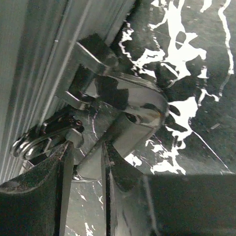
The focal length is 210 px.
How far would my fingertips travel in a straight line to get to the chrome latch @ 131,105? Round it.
about 0.05m

